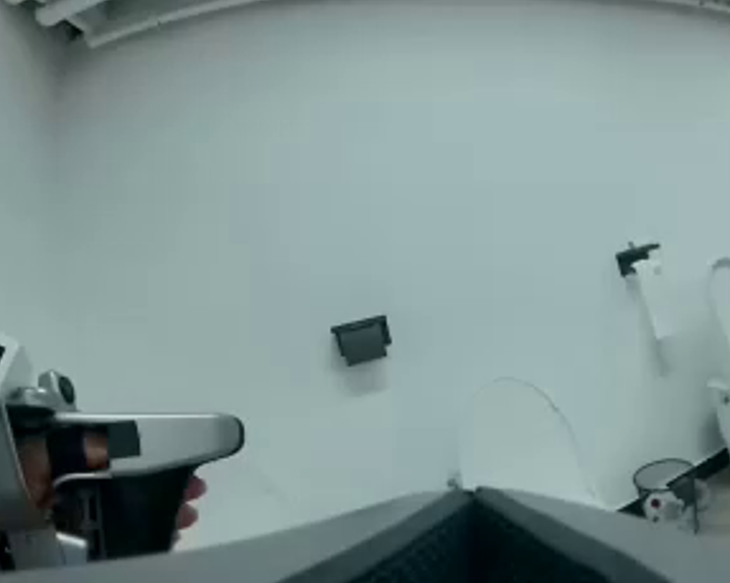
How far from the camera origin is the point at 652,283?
1163mm

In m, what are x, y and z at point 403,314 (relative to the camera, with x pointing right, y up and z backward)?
(0.127, -0.078, -1.302)

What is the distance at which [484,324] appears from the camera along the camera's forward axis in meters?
1.282

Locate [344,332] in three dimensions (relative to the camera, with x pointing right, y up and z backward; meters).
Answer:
(-0.064, -0.125, -1.201)

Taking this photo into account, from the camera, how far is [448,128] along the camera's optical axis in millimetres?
1387

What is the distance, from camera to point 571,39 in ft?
4.686

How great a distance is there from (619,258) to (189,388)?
164.5 cm

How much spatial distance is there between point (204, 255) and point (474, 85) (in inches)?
47.62

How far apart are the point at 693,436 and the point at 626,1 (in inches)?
88.69

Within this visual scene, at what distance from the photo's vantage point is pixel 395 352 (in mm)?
1287

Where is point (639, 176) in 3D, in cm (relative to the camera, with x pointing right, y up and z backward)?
(114.3, 51.3, -132.6)

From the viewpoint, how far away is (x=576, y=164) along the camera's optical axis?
4.414 feet

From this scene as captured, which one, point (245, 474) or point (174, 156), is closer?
point (245, 474)

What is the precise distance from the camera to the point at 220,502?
1.240 metres

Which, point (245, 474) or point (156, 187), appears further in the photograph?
point (156, 187)

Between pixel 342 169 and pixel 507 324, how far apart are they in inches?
32.07

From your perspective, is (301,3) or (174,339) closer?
(174,339)

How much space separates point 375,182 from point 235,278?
58.9cm

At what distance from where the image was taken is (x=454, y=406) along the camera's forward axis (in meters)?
1.251

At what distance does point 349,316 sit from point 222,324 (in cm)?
43.5

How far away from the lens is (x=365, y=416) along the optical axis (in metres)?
1.262
